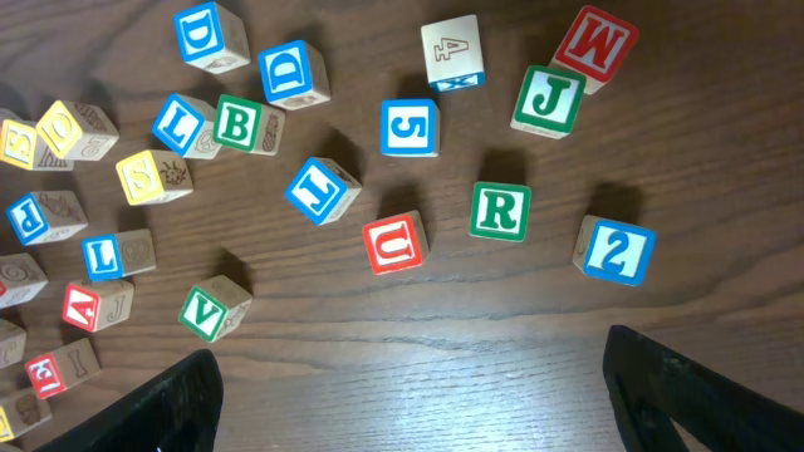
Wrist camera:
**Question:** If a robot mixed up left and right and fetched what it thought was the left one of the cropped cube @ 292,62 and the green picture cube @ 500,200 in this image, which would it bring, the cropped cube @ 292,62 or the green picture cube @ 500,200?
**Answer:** the green picture cube

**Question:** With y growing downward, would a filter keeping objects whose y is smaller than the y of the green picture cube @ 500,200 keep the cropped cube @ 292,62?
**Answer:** yes

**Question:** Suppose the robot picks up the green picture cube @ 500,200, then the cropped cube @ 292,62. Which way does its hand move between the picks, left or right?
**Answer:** left

